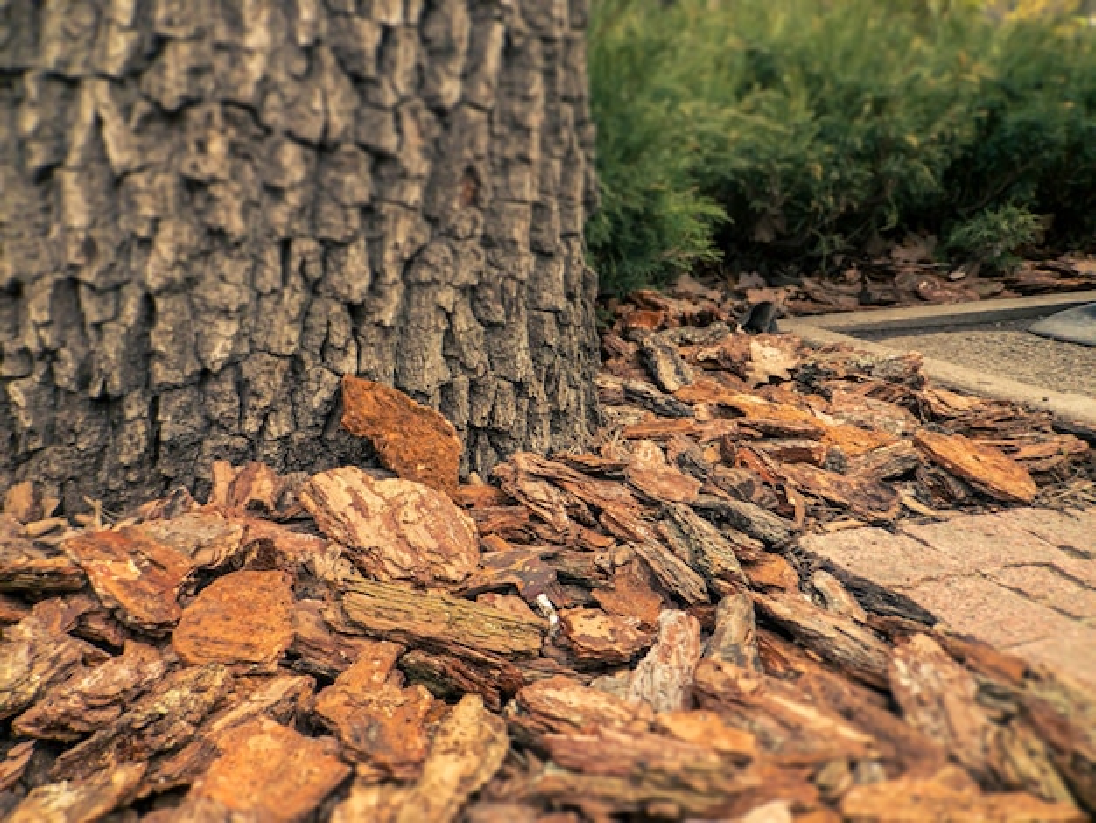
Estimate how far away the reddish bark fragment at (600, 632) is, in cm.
51.1
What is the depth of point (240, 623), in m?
0.504
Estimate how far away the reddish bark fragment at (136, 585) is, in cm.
51.2
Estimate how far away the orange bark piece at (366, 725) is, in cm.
44.9
